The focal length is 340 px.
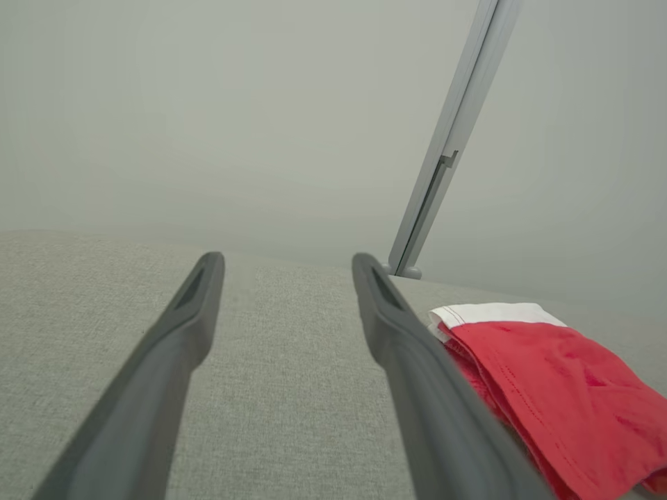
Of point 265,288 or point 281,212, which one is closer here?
point 265,288

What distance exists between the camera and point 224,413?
0.728 ft

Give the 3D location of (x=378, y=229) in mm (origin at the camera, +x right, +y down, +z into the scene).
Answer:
(95, -45, 746)

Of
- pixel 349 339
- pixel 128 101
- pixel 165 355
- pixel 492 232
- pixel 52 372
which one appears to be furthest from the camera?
pixel 492 232

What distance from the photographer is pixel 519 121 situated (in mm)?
669

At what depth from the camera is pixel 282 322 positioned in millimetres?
317

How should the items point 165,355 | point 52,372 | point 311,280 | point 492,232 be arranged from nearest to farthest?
point 165,355, point 52,372, point 311,280, point 492,232

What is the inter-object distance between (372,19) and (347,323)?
0.515m

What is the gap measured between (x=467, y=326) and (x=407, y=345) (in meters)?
0.237

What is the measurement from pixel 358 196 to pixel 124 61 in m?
0.502

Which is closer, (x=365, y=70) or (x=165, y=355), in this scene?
(x=165, y=355)

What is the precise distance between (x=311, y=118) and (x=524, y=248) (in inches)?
21.59

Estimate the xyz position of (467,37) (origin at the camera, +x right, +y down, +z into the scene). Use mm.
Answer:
(229, -365, 591)

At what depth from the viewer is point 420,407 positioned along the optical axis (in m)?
0.065

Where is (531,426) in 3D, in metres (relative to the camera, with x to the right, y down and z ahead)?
(0.127, 0.114, 0.232)

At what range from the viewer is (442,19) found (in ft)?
1.885

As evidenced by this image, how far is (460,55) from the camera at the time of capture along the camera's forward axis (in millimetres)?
603

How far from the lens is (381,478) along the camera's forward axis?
0.212m

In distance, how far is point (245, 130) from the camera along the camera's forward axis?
2.064ft

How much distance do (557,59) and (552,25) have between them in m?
0.058

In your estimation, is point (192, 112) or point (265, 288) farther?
point (192, 112)

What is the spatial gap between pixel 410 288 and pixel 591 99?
548 mm

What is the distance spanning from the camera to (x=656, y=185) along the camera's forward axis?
748 millimetres
